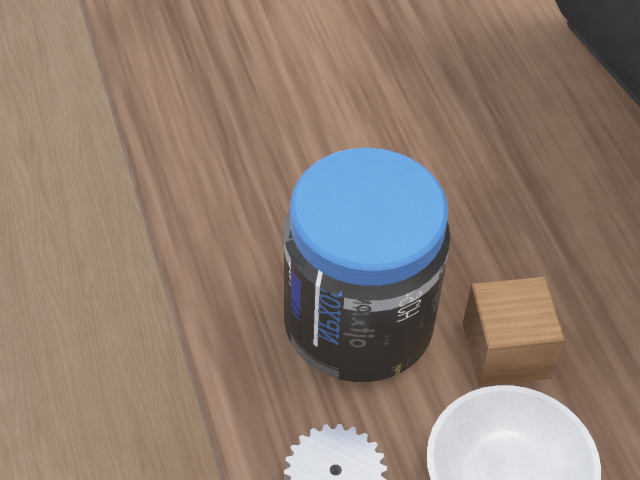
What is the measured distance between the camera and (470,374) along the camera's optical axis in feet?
1.824

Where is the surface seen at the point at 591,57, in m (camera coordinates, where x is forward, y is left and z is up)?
(0.692, -0.164, 0.111)

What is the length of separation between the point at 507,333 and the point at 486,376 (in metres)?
0.028

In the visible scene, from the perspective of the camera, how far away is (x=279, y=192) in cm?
62.2

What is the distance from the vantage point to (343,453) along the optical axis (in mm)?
513

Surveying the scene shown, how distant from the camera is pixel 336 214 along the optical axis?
0.492m

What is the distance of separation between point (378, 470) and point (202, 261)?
0.152 metres

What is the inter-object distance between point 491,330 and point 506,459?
59 mm

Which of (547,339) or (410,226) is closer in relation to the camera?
(410,226)

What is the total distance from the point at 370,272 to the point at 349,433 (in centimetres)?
8.5

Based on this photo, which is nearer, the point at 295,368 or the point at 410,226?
the point at 410,226

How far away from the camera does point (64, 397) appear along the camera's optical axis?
123.9 centimetres

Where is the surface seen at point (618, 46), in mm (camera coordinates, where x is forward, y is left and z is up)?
(599, -156, 101)

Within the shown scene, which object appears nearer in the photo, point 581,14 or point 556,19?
point 581,14

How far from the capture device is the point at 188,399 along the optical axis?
4.070 feet

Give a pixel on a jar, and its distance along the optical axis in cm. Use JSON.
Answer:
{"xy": [364, 263], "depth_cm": 47.7}

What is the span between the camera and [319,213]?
1.616 feet

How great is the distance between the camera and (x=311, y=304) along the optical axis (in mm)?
508
